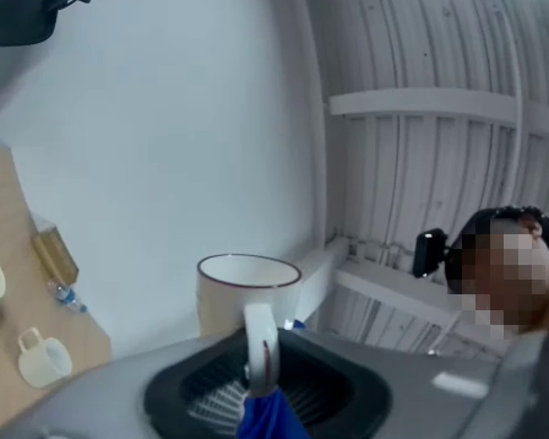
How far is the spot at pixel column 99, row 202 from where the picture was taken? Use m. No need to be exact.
Roughly 0.59m.
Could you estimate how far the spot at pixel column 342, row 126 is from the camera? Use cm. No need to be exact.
I'd estimate 163cm.
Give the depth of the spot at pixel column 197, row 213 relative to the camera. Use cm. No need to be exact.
Roughly 94cm from the viewpoint.
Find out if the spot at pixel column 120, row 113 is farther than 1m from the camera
No.
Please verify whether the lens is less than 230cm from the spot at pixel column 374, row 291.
Yes.
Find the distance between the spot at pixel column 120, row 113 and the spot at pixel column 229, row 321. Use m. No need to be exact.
Roughly 0.95m.
